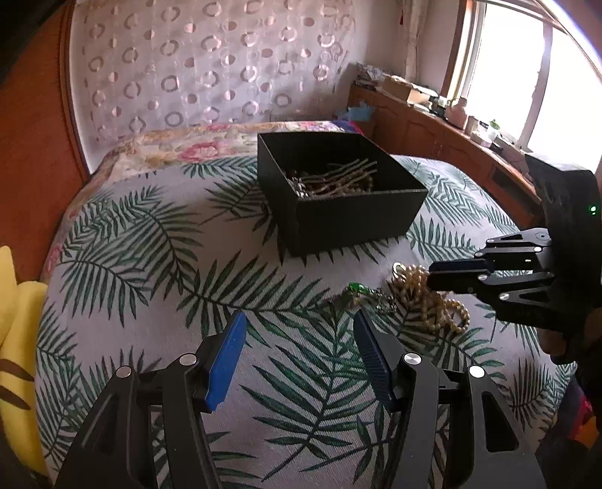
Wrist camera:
Prompt: How far off is the spot at pixel 198,256 from whoever took this picture?
Response: 17.5 cm

Prompt: Give me the range from the camera to the spot at pixel 109,274.
Response: 14.9 cm

Prompt: camera to the spot at pixel 126,263 distance pls
Response: 16.0 cm

Prompt: Verify: the spot at pixel 445,166 has smaller depth from the camera than the spot at pixel 157,272. Answer yes or no.
Response: no

Prompt: Which of the spot at pixel 144,263 or the spot at pixel 196,145 is the shorter distance from the camera?
Response: the spot at pixel 144,263

